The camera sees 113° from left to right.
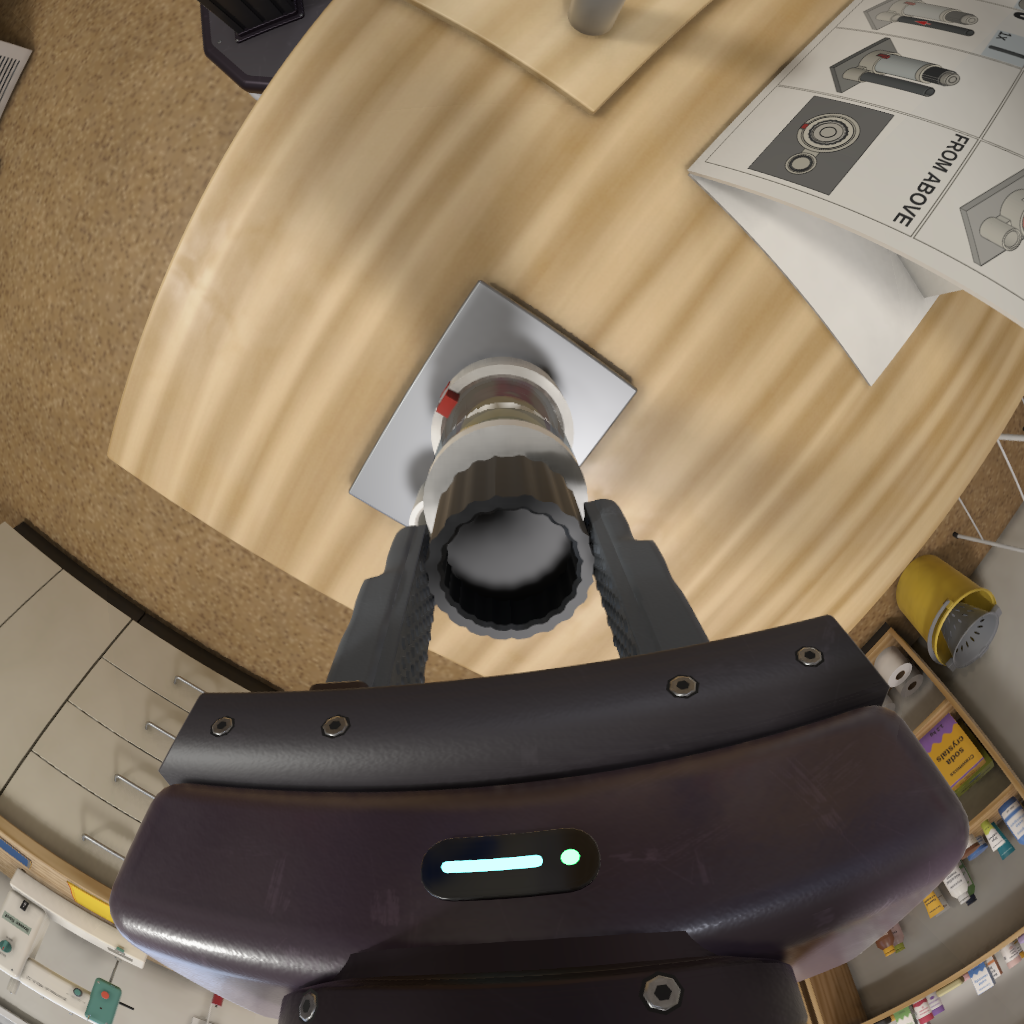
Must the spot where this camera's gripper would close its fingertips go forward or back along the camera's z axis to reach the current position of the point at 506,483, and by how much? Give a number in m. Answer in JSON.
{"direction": "back", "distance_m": 0.021}

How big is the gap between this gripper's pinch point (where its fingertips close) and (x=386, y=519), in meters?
0.184

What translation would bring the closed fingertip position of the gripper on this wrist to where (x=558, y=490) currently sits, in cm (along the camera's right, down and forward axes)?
(1.4, -1.5, -1.2)

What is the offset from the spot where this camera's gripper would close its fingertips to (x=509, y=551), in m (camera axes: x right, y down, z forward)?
(0.000, 0.003, -0.006)

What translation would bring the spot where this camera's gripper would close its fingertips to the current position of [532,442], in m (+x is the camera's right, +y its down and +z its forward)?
(0.008, -0.033, 0.012)

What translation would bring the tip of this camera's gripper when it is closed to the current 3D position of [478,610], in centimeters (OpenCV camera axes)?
(-0.9, 2.1, -0.7)

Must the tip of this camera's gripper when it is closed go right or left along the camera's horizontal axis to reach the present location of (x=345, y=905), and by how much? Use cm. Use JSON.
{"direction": "left", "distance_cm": 1.7}

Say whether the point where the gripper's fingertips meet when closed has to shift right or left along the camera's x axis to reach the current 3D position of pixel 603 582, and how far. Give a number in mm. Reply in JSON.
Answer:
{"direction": "right", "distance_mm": 24}

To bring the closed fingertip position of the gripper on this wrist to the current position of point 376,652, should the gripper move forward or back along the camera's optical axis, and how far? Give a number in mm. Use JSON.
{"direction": "back", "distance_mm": 60}

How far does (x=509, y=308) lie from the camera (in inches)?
10.47

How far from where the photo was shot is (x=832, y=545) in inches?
13.78

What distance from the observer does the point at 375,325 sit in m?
0.278

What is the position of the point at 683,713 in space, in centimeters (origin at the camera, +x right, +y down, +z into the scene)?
(2.3, 2.7, 6.3)

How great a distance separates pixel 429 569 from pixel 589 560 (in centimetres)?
4.5

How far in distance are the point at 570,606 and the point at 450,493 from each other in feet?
0.161

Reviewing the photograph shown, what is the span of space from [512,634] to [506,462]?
52mm

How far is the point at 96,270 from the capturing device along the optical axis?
91.7 cm

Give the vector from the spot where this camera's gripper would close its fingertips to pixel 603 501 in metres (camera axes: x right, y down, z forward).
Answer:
(0.028, -0.012, -0.009)

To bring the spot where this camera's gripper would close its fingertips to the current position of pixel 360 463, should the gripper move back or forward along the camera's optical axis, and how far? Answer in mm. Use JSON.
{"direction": "forward", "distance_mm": 149}

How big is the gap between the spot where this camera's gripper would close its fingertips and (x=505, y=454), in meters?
0.032
